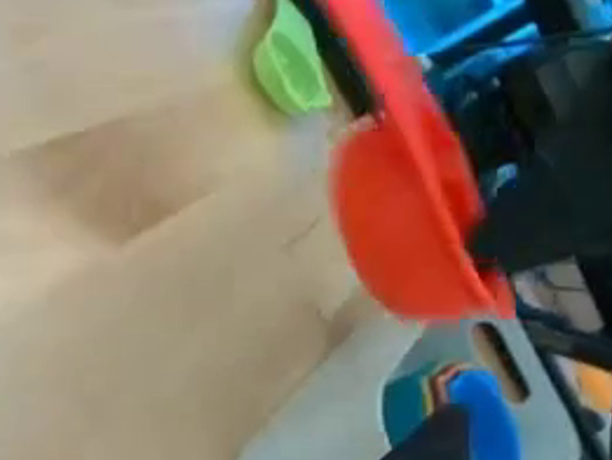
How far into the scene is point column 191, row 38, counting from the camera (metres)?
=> 0.442 m
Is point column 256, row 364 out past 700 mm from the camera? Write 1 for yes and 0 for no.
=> 0
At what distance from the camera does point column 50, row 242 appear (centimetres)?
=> 30.3 cm
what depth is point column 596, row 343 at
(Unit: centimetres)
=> 57.1 cm
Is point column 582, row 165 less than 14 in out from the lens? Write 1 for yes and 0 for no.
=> 1
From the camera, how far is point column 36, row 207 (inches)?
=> 12.0 in
